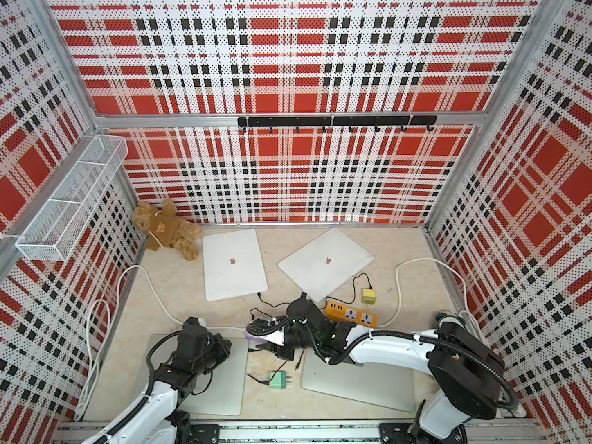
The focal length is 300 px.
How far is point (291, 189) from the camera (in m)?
1.162
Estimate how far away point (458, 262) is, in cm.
110.2
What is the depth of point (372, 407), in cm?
80.5
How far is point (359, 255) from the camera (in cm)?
114.2
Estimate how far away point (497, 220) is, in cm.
90.5
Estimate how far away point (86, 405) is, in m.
0.799
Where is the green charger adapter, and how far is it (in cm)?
(280, 379), 82.7 cm
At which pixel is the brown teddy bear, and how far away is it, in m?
(162, 227), 1.117 m
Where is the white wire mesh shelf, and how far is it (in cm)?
(59, 219), 72.5 cm
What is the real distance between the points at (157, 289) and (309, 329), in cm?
63.3
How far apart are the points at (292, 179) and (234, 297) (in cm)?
48.7
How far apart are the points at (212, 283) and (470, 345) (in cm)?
77.6
